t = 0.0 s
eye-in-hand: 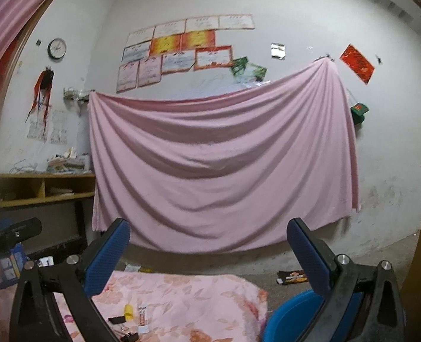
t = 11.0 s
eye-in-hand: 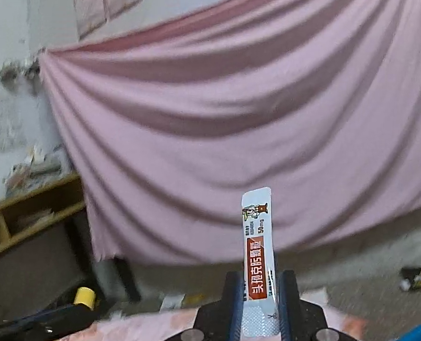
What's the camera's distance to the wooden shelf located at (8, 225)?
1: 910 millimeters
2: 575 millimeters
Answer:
1
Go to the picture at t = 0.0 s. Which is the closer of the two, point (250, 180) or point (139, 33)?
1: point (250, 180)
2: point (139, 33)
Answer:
1
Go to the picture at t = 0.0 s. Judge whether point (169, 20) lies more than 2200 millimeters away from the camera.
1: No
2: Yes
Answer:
1
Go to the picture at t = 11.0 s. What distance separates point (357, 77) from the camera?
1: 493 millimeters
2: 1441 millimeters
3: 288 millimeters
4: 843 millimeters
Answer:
4
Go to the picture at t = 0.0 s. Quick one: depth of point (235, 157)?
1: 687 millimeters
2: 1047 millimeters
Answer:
2
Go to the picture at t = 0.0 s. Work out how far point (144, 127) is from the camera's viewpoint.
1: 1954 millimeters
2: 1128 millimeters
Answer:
2
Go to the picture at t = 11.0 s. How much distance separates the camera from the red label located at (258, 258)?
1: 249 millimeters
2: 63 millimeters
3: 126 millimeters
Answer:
3
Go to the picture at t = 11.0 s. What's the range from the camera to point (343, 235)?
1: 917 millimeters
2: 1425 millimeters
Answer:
1
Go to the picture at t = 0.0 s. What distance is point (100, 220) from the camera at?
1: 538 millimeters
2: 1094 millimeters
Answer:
2
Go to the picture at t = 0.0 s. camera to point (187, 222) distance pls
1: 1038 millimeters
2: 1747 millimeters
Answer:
1
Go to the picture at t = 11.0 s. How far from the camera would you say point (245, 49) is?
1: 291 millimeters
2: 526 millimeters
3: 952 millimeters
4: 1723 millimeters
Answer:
3
